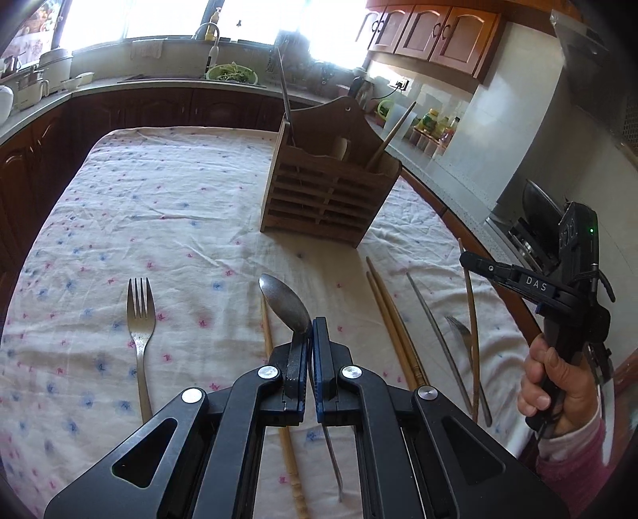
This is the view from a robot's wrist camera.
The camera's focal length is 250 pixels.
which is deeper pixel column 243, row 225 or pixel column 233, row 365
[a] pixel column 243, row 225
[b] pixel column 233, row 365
a
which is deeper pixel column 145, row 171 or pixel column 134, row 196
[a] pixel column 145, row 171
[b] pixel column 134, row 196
a
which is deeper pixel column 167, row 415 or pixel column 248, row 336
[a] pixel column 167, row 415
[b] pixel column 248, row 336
b
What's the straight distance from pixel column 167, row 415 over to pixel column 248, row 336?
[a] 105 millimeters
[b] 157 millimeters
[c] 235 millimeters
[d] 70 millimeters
b
